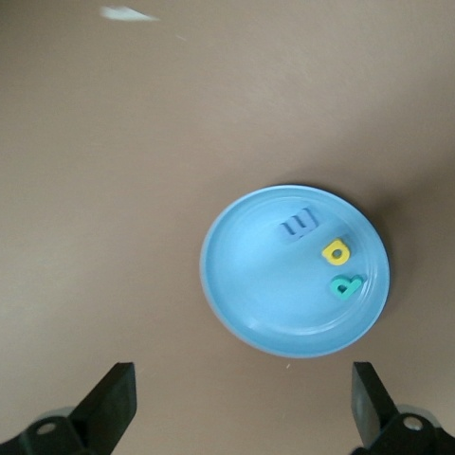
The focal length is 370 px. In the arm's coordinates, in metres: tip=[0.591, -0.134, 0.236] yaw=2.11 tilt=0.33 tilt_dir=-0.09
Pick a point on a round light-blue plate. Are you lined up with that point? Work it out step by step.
Round light-blue plate: pixel (247, 303)
Spot straight below the gripper: (301, 215)
Gap right in the image ≈ -0.061 m
Gap up in the image ≈ -0.107 m
Image right, in the arm's axes = (cos(yaw), sin(yaw)) = (cos(2.11), sin(2.11)) = (-0.513, 0.858)
Image up, in the arm's axes = (-sin(yaw), cos(yaw)) = (-0.858, -0.513)
Move = gap right × image right + gap up × image up = -0.061 × (-0.513, 0.858) + (-0.107) × (-0.858, -0.513) = (0.123, 0.003) m
Target = tip + move = (0.591, -0.134) + (0.123, 0.003) = (0.714, -0.131) m
Length of the move = √(0.123² + 0.003²) = 0.123 m
Lined up (within 0.02 m)? 0.123 ≥ 0.02, so no
